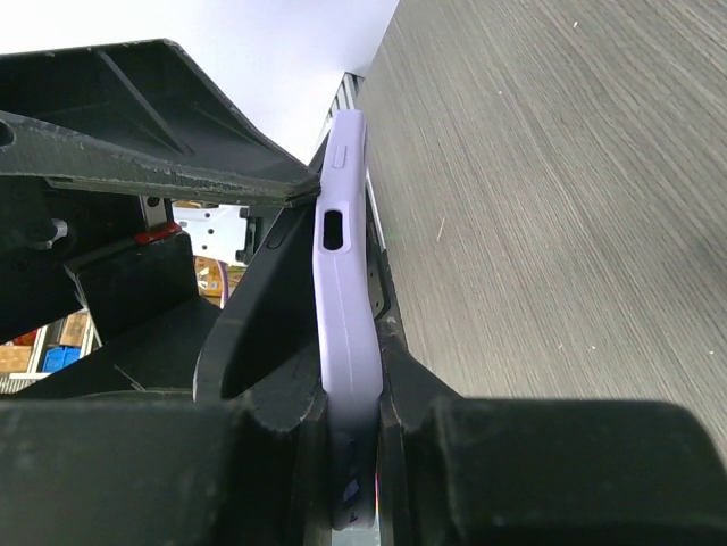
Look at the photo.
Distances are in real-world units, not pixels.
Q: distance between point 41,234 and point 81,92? 54 mm
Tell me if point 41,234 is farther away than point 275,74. No
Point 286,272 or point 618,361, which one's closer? Point 286,272
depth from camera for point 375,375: 85 mm
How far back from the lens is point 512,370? 312 mm
